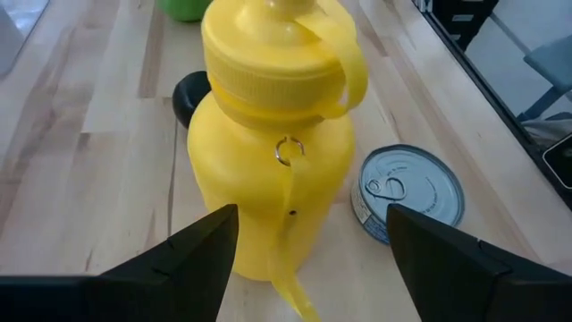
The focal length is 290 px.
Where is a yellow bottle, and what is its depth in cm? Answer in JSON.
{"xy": [271, 131], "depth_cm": 9.5}
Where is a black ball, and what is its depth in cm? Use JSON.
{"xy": [191, 90], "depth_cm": 24.9}
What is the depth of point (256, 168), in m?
0.103
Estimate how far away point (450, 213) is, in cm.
22.1
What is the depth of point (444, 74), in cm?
37.4
